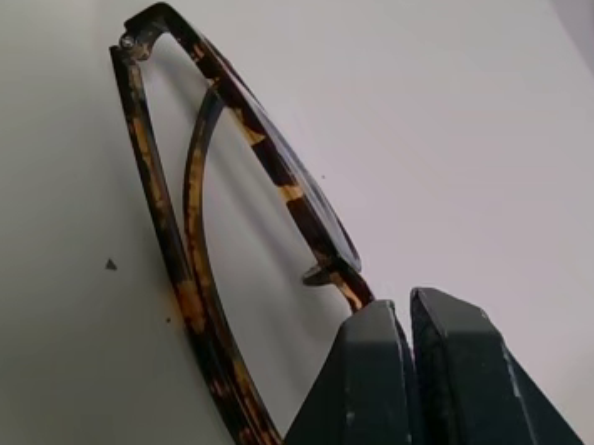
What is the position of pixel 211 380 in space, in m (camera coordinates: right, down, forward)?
(-0.015, 0.029, 0.121)

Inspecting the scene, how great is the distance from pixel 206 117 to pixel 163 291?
1.66 inches

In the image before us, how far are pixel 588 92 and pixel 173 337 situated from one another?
0.325 metres

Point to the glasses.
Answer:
[199,223]

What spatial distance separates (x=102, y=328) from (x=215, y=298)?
0.074 feet

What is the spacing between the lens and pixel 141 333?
0.117 meters

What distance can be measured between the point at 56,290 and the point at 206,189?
0.139ft

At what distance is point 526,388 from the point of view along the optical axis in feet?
0.229

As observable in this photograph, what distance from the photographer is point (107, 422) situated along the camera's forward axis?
10.6 centimetres

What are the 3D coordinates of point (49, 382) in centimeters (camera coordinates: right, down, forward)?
(-3.8, 2.5, 10.4)

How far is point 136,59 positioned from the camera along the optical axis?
136 mm

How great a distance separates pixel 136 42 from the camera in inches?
5.33

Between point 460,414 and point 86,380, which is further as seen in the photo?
point 86,380

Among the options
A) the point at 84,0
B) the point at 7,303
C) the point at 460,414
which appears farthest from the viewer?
the point at 84,0

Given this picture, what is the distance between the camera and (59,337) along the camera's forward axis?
0.108 meters

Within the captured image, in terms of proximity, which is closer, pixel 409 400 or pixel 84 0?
pixel 409 400

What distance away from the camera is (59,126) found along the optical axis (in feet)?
0.411

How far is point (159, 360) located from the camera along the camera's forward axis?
0.384 feet
